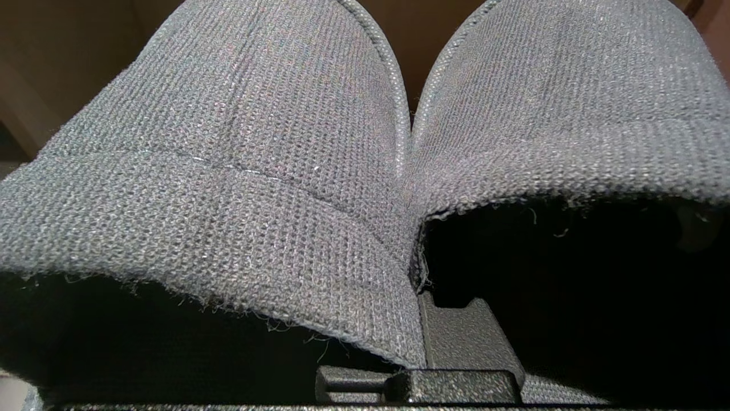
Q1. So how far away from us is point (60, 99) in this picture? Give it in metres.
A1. Somewhere near 0.814m.

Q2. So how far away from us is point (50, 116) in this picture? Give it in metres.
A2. Somewhere near 0.792m.

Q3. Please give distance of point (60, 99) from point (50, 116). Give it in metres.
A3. 0.048m

